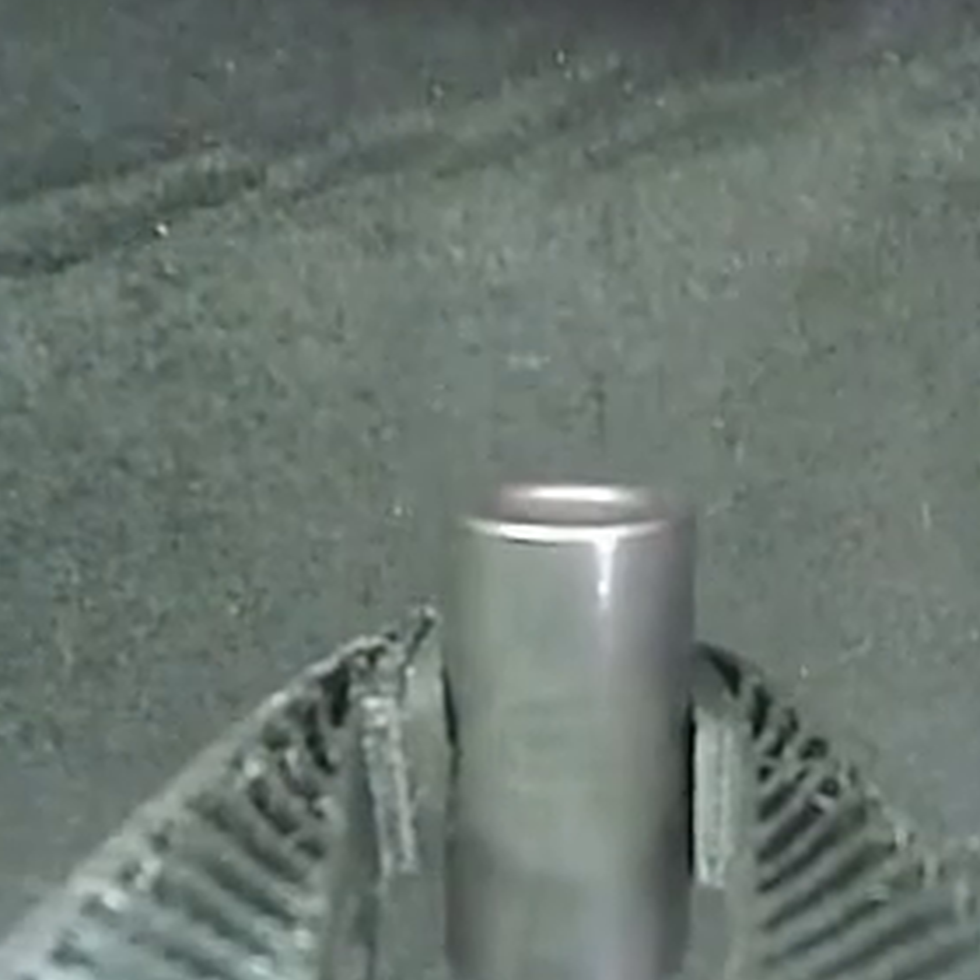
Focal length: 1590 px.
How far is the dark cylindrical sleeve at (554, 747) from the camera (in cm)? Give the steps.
Real span ≈ 1.8 cm
Edges: (456, 747), (691, 747)
Span in pixels = 691 − 456 = 235 px
Depth = focal length × real span ÷ span in pixels = 1590 × 1.8 ÷ 235 = 12.2 cm
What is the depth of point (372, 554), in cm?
19.4
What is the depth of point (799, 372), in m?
0.19
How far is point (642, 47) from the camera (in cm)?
18.4
